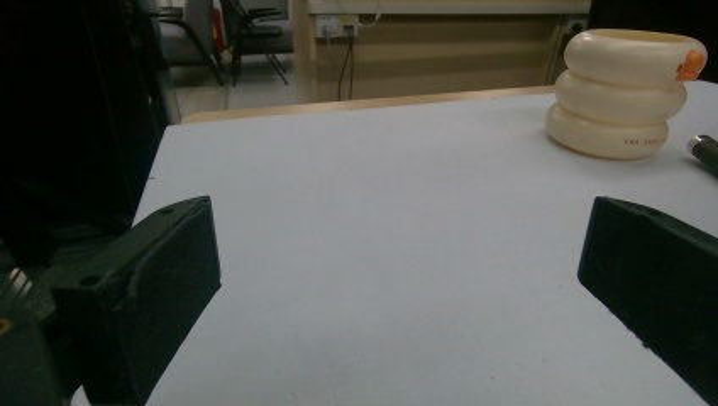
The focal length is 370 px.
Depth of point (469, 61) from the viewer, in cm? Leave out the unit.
170.5
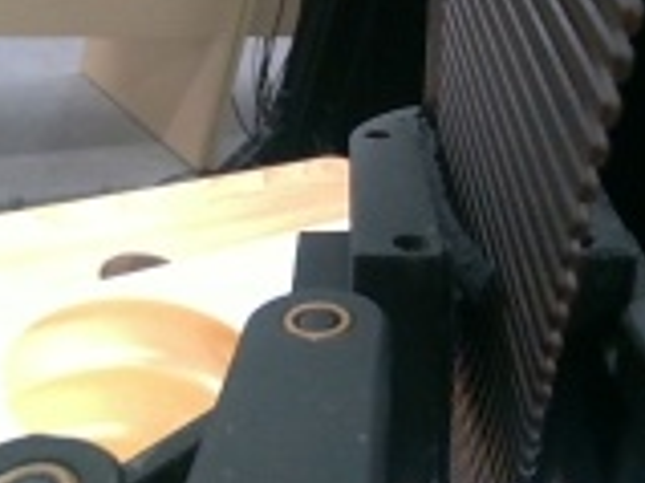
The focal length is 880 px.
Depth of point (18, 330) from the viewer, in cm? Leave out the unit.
25.1
